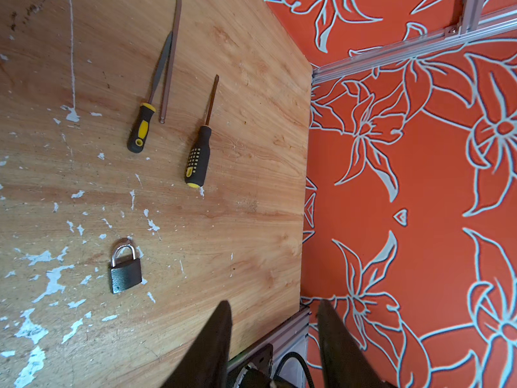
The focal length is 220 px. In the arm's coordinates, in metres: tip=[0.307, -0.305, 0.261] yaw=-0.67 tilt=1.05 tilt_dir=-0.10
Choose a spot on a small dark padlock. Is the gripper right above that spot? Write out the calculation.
Small dark padlock: at (126, 278)
Spot straight below the gripper: (76, 241)
Gap right in the image ≈ 0.044 m
Gap up in the image ≈ -0.047 m
Image right, in the arm's axes = (cos(yaw), sin(yaw)) = (cos(-0.67), sin(-0.67)) = (0.784, -0.621)
Image up, in the arm's axes = (-sin(yaw), cos(yaw)) = (0.621, 0.784)
Move = gap right × image right + gap up × image up = 0.044 × (0.784, -0.621) + (-0.047) × (0.621, 0.784) = (0.005, -0.064) m
Goal = tip + move = (0.307, -0.305) + (0.005, -0.064) = (0.312, -0.369) m
Length of the move = √(0.005² + (-0.064)²) = 0.064 m
Lined up (within 0.02 m)? 0.064 ≥ 0.02, so no
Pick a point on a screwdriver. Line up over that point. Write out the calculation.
Screwdriver: at (200, 151)
Spot straight below the gripper: (76, 241)
Gap right in the image ≈ 0.135 m
Gap up in the image ≈ 0.106 m
Image right, in the arm's axes = (cos(yaw), sin(yaw)) = (cos(-0.67), sin(-0.67)) = (0.784, -0.621)
Image up, in the arm's axes = (-sin(yaw), cos(yaw)) = (0.621, 0.784)
Move = gap right × image right + gap up × image up = 0.135 × (0.784, -0.621) + 0.106 × (0.621, 0.784) = (0.172, -0.001) m
Goal = tip + move = (0.307, -0.305) + (0.172, -0.001) = (0.479, -0.306) m
Length of the move = √(0.172² + (-0.001)²) = 0.172 m
Already lined up (within 0.02 m)? 0.172 ≥ 0.02, so no
